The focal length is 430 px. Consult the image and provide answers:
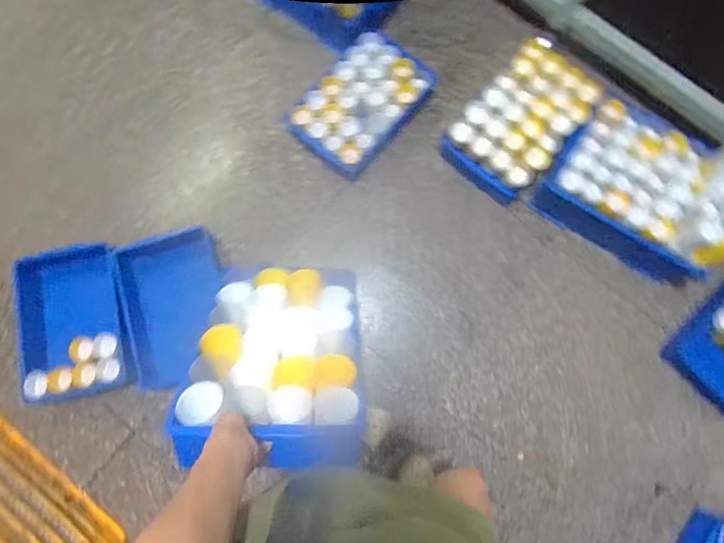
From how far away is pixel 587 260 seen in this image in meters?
1.280

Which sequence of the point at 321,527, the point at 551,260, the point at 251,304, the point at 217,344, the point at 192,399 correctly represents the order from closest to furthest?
the point at 321,527 < the point at 192,399 < the point at 217,344 < the point at 251,304 < the point at 551,260

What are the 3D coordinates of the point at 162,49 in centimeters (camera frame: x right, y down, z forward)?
(-63.2, -70.2, 134.8)

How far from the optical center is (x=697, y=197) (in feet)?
3.659

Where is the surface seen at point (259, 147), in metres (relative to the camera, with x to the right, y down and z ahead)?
(-0.315, -0.379, 1.311)

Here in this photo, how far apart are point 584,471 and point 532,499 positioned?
164 mm

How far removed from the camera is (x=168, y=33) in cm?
133.9

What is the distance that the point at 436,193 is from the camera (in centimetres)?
130.0

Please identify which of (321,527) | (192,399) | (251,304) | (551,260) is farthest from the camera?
(551,260)

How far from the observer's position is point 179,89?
4.350ft

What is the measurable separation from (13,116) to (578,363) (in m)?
1.848

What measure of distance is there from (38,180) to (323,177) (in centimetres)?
86.0

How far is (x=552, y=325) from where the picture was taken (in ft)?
4.115

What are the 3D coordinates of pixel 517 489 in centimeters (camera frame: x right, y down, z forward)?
(42.3, 59.6, 118.6)

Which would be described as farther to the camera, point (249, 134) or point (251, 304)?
point (249, 134)

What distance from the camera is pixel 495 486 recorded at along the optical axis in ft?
3.907

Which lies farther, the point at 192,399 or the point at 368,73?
the point at 368,73

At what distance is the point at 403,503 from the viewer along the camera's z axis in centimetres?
62.0

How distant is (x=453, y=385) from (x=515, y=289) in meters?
0.332

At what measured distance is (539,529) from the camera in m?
1.164

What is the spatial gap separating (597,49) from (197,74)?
3.914 ft

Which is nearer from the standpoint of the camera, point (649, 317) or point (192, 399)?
point (192, 399)

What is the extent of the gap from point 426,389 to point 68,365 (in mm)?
980
